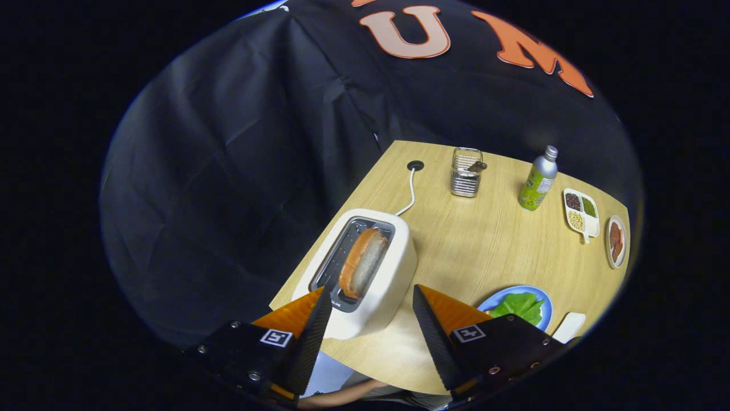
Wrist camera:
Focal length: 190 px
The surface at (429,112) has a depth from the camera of 65 cm.
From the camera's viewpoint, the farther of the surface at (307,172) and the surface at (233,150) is the surface at (307,172).
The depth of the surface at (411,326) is 30 cm.
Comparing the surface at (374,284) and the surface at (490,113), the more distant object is the surface at (490,113).
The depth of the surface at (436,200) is 48 cm.
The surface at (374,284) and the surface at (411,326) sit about 19 cm from each other.
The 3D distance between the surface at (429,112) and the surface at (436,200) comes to 48 cm.
